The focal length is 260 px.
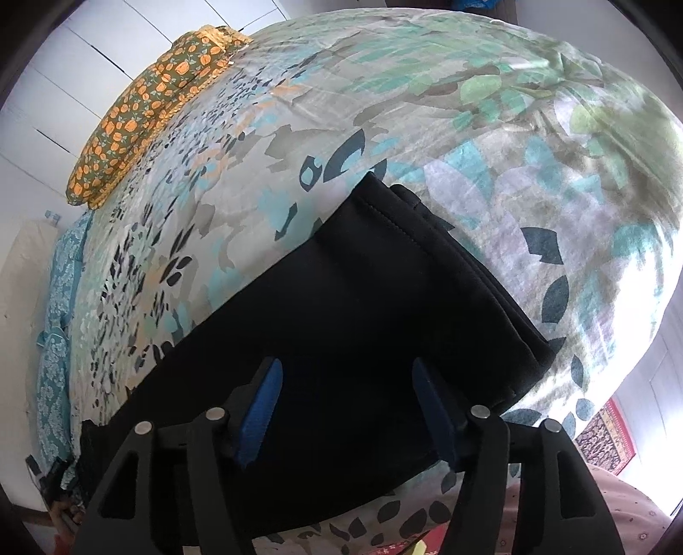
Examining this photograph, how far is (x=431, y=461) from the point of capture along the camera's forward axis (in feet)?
0.324

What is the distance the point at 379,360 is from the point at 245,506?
0.449ft

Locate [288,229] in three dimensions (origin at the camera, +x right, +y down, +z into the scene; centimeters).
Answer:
(-4.2, -4.8, 18.8)

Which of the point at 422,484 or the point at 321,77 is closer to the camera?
the point at 422,484

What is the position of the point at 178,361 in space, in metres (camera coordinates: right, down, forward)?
(-0.137, 0.055, 0.178)

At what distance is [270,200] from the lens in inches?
8.10

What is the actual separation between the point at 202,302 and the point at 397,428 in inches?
7.21

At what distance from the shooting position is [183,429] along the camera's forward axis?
2.55 inches

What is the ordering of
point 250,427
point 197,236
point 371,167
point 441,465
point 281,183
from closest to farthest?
point 250,427 < point 441,465 < point 371,167 < point 281,183 < point 197,236

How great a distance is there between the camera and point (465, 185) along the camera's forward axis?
0.460 ft

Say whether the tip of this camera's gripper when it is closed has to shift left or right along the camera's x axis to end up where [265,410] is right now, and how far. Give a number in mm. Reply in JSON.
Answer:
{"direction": "left", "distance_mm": 31}

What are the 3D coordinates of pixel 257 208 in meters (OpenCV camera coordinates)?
(-0.075, -0.073, 0.209)

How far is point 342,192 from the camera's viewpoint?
17.8cm

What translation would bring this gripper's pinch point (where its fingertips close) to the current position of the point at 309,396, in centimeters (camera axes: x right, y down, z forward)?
(-2.0, 1.8, 0.1)

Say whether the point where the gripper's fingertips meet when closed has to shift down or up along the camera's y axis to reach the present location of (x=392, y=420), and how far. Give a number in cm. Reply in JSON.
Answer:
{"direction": "down", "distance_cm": 2.2}

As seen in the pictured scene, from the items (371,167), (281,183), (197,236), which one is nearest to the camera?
(371,167)

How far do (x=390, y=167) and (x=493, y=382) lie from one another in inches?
5.93

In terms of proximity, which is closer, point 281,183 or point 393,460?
point 393,460

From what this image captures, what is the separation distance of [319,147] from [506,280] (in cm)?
18.4

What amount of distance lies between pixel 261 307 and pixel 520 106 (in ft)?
0.824

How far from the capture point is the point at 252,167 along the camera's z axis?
0.239m

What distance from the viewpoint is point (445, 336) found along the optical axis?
4.29 inches

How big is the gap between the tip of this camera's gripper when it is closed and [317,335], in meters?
0.023

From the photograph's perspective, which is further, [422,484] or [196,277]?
[196,277]

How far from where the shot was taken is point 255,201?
21.4 cm

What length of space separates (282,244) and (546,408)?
0.193 metres

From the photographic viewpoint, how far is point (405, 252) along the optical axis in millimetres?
127
